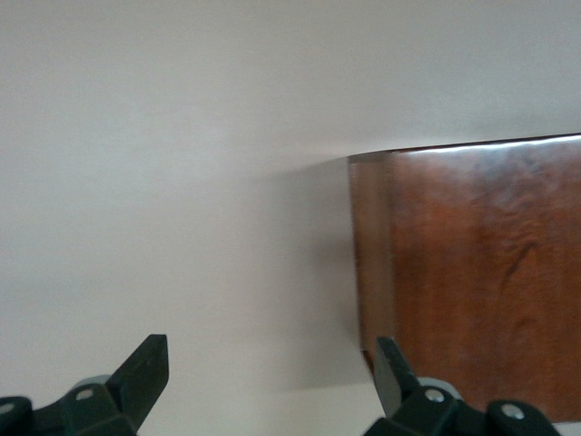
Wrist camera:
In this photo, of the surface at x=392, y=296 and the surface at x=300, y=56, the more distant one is the surface at x=300, y=56.
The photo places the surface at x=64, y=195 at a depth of 22.6in.
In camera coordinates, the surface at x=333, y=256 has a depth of 23.8in.
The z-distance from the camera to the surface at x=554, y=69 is 22.5in.
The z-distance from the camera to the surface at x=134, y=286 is 23.7in.
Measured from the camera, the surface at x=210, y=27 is 21.4in away.
